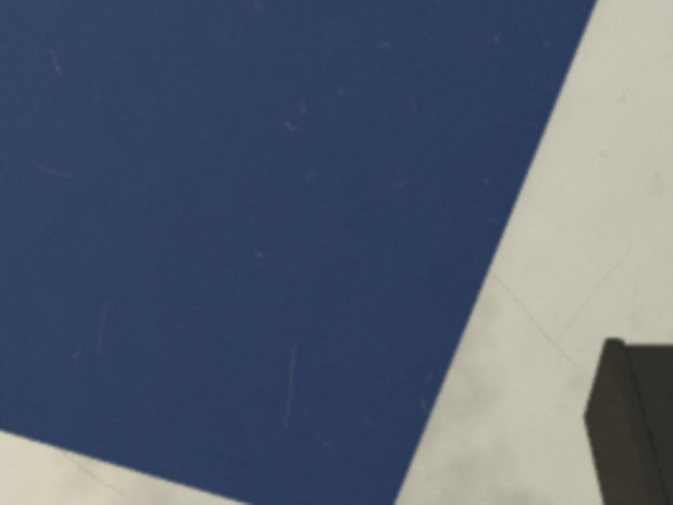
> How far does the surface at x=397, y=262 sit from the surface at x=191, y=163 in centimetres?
5.9 centimeters
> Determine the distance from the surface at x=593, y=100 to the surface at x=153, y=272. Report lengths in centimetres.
12.3 centimeters
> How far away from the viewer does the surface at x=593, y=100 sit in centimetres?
30.9 centimeters
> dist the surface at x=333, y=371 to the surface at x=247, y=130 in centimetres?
6.6 centimeters
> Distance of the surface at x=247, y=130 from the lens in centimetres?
28.2 centimeters
